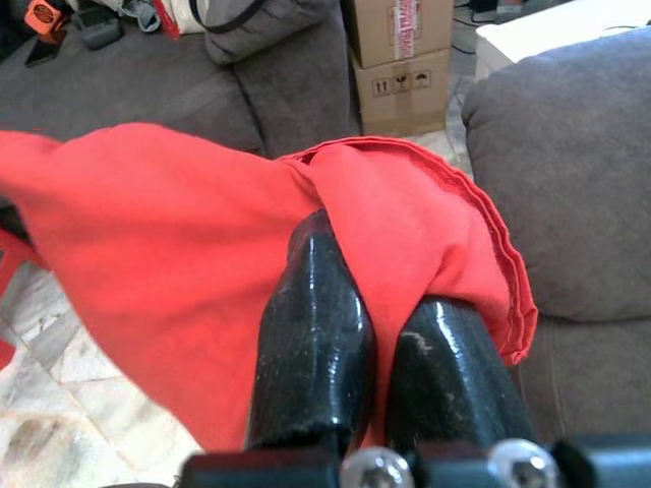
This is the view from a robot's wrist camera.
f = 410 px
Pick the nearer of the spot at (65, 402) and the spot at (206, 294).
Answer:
spot at (206, 294)
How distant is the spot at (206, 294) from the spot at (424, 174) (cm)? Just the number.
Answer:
6.5
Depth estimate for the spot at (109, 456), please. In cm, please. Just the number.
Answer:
82.9
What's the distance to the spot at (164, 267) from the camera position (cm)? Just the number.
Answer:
11.6
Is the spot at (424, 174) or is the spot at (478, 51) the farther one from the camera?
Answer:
spot at (478, 51)
